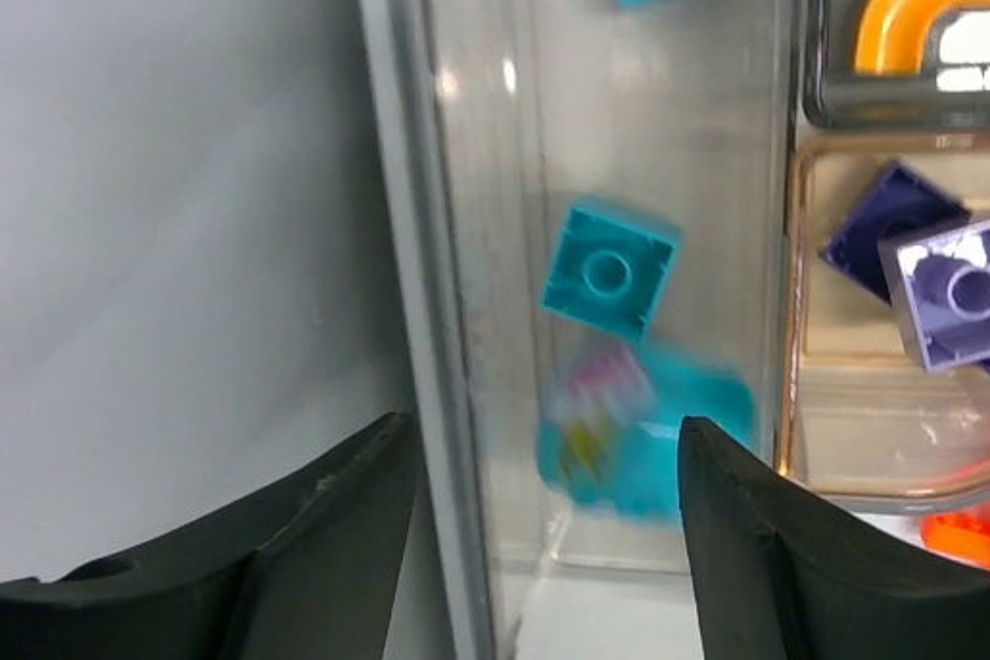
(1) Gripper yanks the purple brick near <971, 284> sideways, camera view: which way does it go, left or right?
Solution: Left
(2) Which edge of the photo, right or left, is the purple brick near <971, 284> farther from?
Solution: Left
